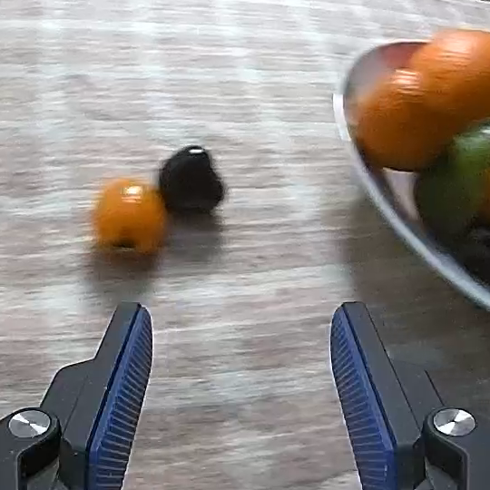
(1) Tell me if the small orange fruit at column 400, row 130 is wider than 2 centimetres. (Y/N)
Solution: Y
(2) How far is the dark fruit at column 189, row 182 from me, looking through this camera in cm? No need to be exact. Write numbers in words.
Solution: twenty centimetres
